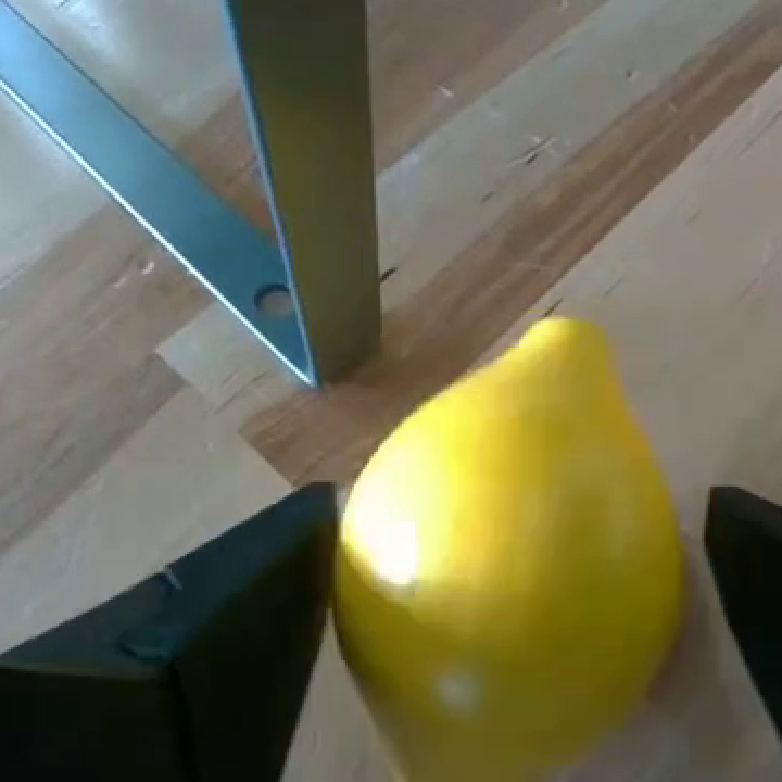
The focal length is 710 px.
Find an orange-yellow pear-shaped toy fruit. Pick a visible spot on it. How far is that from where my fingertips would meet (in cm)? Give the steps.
Where the fingertips would meet: pixel (520, 520), depth ~ 11.0 cm
Orange-yellow pear-shaped toy fruit: pixel (509, 563), depth ~ 8.1 cm
Forward = object depth - fingertip depth = 8.1 - 11.0 = -2.9 cm
Right of the fingertips ~ -0.4 cm
Down from the fingertips ~ 0.0 cm
Straight-line distance = sqrt(forward**2 + right**2 + down**2) = sqrt((-2.9)**2 + (-0.4)**2 + 0.0**2) = 2.9 cm
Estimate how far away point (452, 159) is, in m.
0.149
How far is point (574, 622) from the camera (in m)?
0.082
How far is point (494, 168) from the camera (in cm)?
14.8
